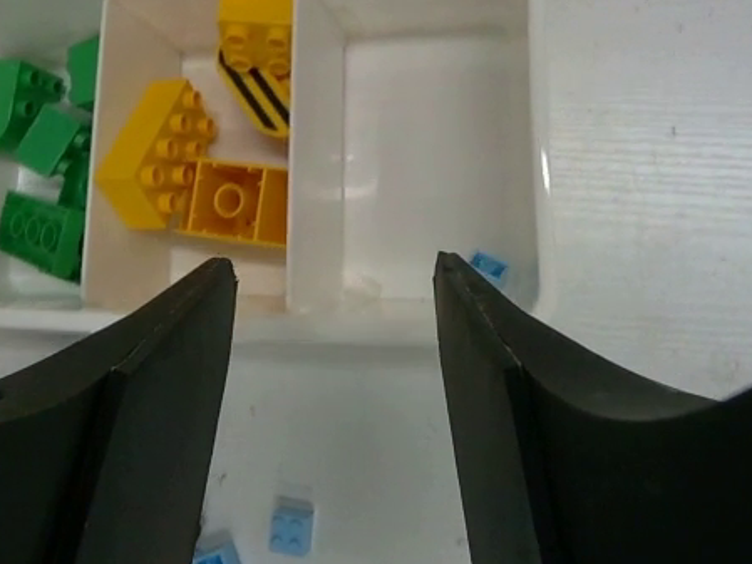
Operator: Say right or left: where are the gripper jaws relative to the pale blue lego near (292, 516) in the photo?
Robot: right
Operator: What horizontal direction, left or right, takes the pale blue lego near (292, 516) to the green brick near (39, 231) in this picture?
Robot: left
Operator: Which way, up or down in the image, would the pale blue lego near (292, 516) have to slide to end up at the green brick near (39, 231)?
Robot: up
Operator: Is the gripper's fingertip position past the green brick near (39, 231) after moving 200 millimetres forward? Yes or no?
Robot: yes
